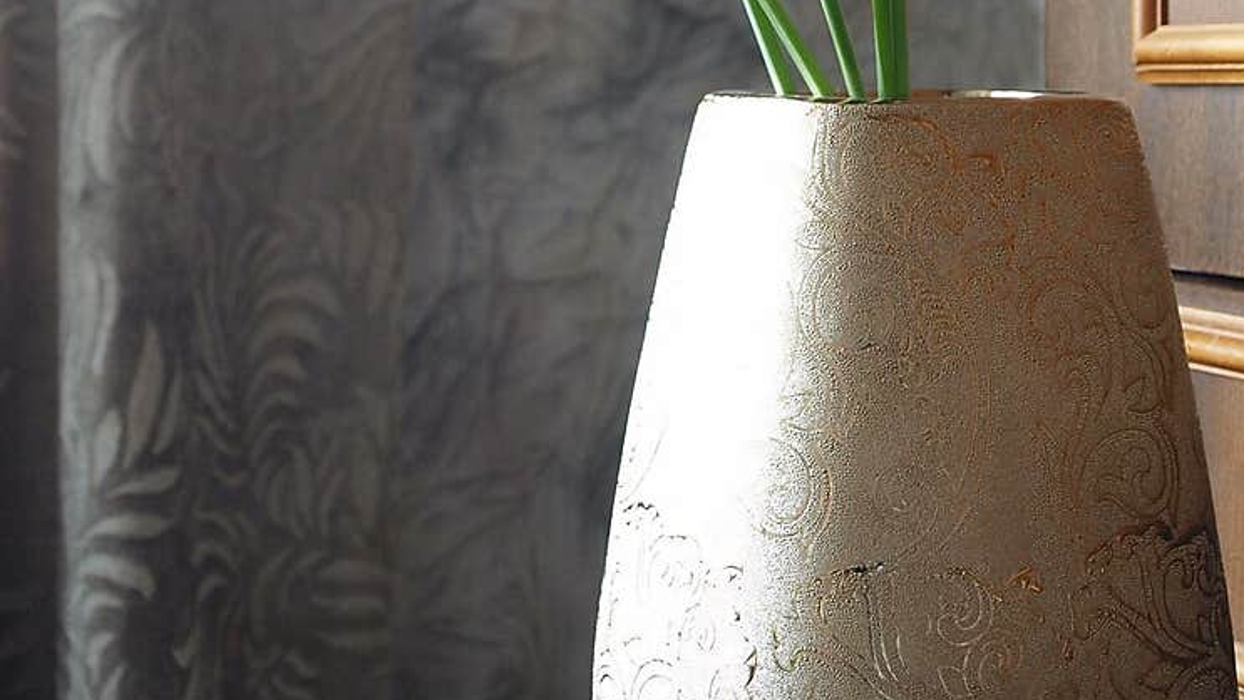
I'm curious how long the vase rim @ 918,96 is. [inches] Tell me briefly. Approximately 4.0 inches.
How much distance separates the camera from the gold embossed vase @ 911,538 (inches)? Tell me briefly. 29.3 inches.
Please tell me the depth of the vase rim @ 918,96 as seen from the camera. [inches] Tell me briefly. The camera is 31.4 inches from the vase rim @ 918,96.
